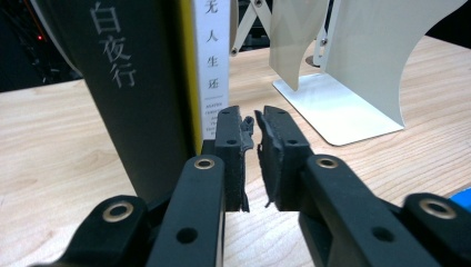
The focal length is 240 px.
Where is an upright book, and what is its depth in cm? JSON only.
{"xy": [138, 95], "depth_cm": 11.1}
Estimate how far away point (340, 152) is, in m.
0.219
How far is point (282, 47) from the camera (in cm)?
26.8
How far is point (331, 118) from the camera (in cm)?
25.6
